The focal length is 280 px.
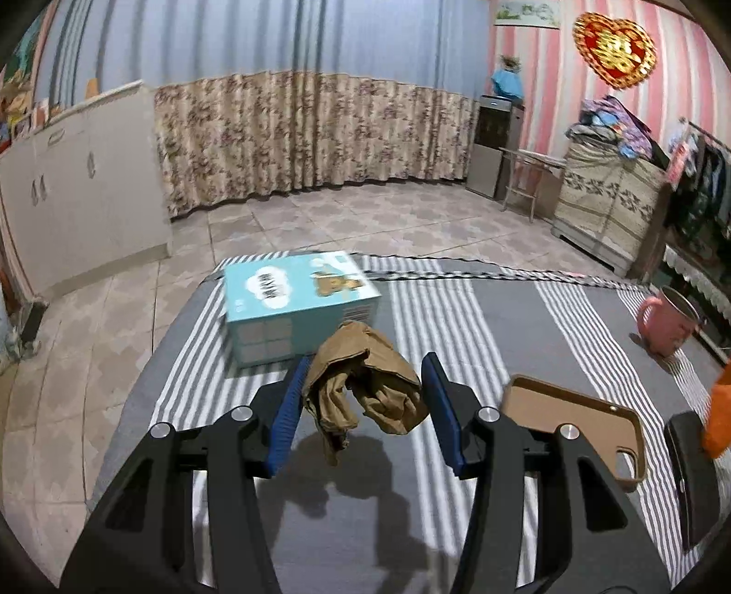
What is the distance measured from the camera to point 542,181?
2.054m

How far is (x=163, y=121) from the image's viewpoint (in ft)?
3.875

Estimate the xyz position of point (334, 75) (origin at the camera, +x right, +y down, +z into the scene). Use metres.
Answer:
(-0.226, -1.627, 1.624)

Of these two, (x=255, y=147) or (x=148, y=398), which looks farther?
(x=255, y=147)

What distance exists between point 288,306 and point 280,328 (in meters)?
0.015

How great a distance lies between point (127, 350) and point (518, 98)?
3319mm

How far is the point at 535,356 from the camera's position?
21.5 centimetres

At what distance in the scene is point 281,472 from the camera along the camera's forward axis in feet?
0.427

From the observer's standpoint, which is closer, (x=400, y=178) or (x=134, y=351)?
(x=134, y=351)

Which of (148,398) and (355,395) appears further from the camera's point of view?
(148,398)

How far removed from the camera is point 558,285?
12.01 inches

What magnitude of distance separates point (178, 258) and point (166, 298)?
1.151 ft

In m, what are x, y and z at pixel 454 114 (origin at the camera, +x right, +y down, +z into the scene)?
(0.869, -1.756, 2.249)

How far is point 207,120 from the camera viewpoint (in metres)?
1.382

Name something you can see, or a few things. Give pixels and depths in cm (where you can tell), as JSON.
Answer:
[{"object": "tan phone case", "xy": [572, 421]}, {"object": "grey-and-white striped cloth-covered counter", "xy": [526, 311], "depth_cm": 26.5}, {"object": "crumpled brown paper wad", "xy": [365, 389], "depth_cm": 11.2}]

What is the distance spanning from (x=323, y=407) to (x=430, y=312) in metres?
0.178

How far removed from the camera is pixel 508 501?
43 mm

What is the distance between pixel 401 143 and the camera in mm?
2265
